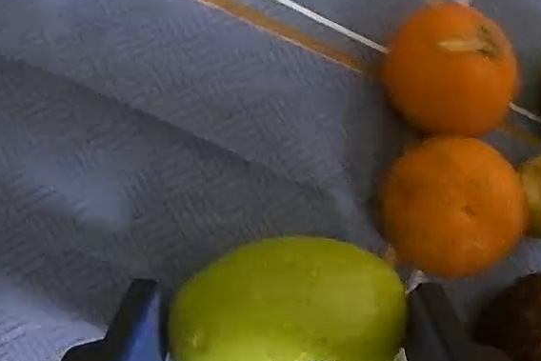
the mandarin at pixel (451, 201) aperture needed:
3.4 cm.
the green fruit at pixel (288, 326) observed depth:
10.1 cm.
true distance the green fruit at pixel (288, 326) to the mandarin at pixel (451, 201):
4.9 cm.
